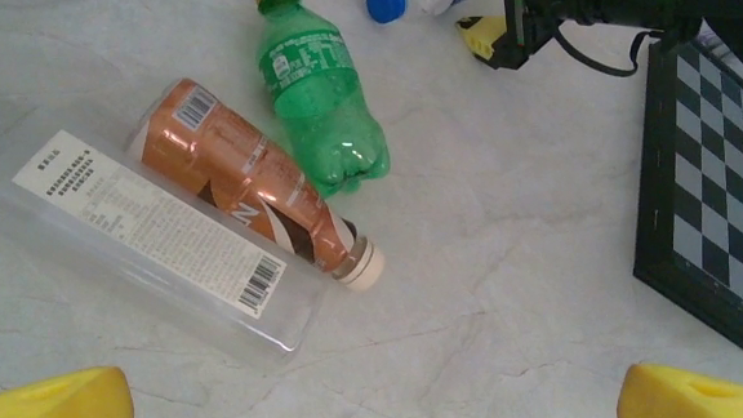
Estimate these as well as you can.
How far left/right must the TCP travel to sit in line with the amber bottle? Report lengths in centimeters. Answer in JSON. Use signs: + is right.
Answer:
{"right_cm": -6.8}
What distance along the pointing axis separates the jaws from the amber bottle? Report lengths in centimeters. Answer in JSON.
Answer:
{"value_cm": 18.2}
